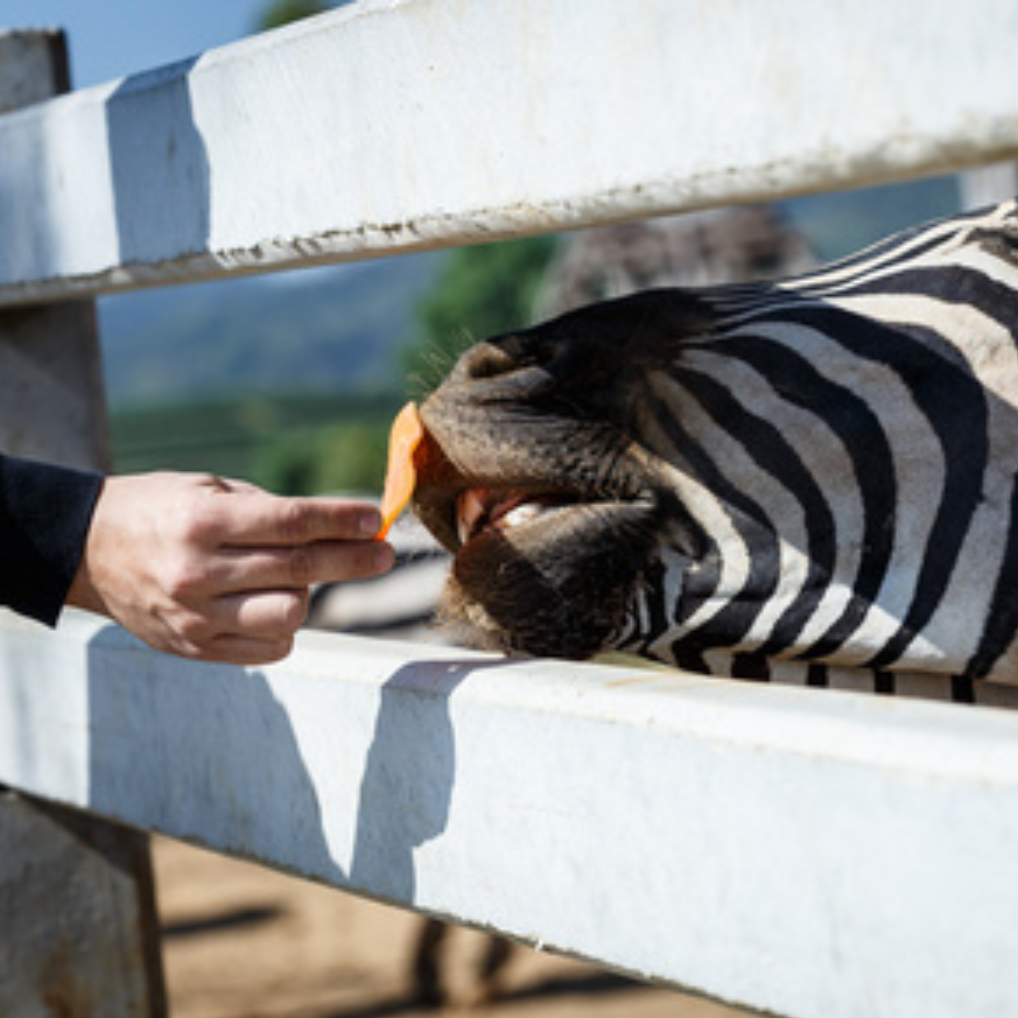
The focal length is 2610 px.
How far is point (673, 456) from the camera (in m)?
1.32
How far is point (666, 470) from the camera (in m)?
1.32
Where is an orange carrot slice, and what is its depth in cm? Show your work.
Position in the image: (400, 467)
Opposite edges: (383, 536), (411, 404)
Apparent size = sqrt((411 - 383)**2 + (536 - 404)**2) = 135 px
Real size ~ 6.5 cm
Depth = focal length * real size / apparent size = 2610 * 6.5 / 135 = 125.7 cm
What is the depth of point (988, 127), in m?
0.86
